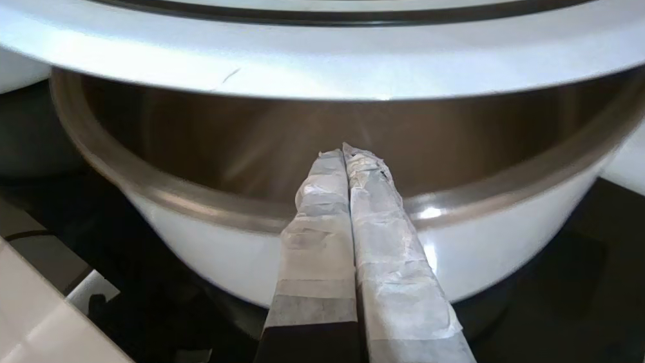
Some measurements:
**Question:** Of the two, point column 194, row 313 and point column 40, row 206, which one is farther back? Reply in plain English.
**Answer:** I think point column 40, row 206.

**Question:** Of the two, point column 95, row 255 and point column 219, row 330, which one is farther back? Reply in plain English.
**Answer:** I think point column 95, row 255.

**Question:** the camera and point column 104, row 318 more than 20 cm apart?
**Answer:** yes

**Question:** Kindly provide the distance between point column 78, row 253 and point column 104, row 318. Give it in cm. Roughly is fine. Reply in plain English.
**Answer:** Best guess: 6 cm.

**Question:** depth from camera for point column 78, row 253
Give it in cm. Roughly is fine. Reply in plain English.
**Answer:** Depth: 27 cm.

